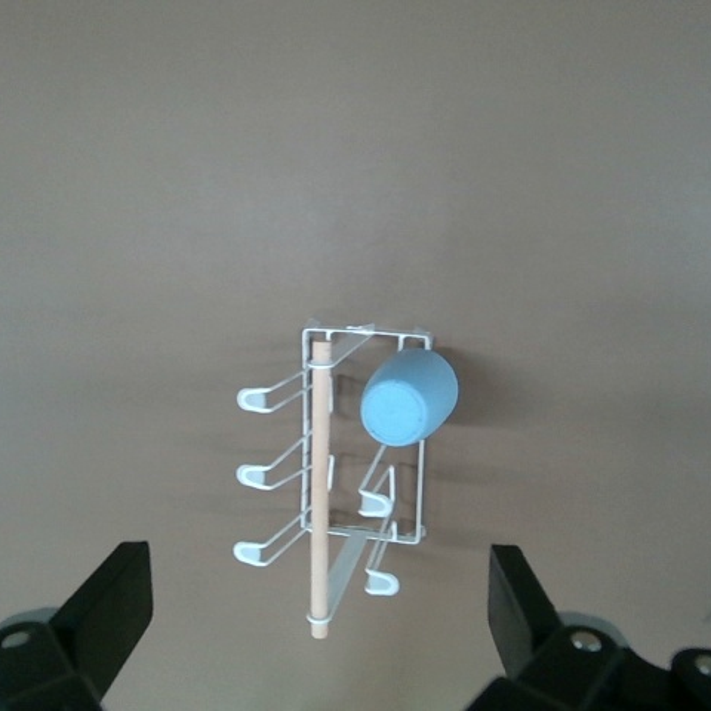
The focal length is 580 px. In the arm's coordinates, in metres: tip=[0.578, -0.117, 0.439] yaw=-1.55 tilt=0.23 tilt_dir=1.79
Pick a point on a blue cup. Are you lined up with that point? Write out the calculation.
Blue cup: at (408, 399)
Going straight down, the gripper lands at: (427, 391)
Gap right in the image ≈ -0.013 m
Gap up in the image ≈ -0.004 m
Image right, in the arm's axes = (cos(yaw), sin(yaw)) = (cos(-1.55), sin(-1.55)) = (0.021, -1.000)
Image up, in the arm's axes = (-sin(yaw), cos(yaw)) = (1.000, 0.021)
Move = gap right × image right + gap up × image up = -0.013 × (0.021, -1.000) + (-0.004) × (1.000, 0.021) = (-0.004, 0.013) m
Goal = tip + move = (0.578, -0.117) + (-0.004, 0.013) = (0.574, -0.104) m
Distance to move = √((-0.004)² + 0.013²) = 0.014 m
Lined up (within 0.02 m)? 0.014 < 0.02, so yes
